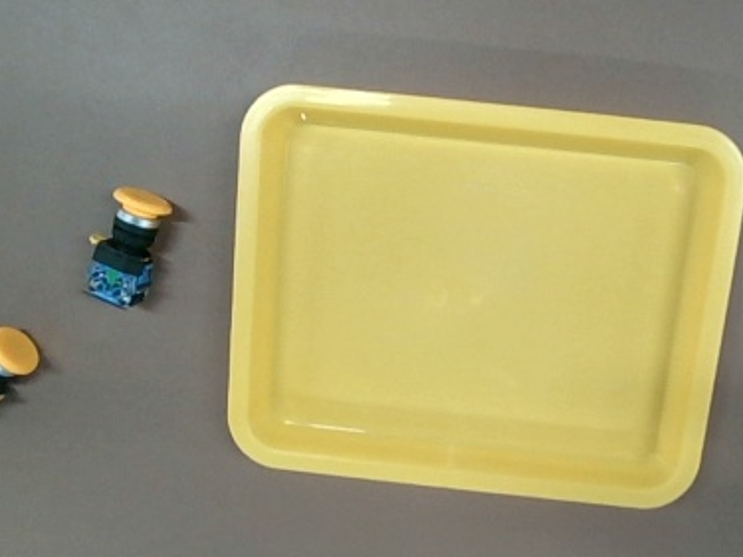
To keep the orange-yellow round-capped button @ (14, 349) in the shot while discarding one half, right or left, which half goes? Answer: right
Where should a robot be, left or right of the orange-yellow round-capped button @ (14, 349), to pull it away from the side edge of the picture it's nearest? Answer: right
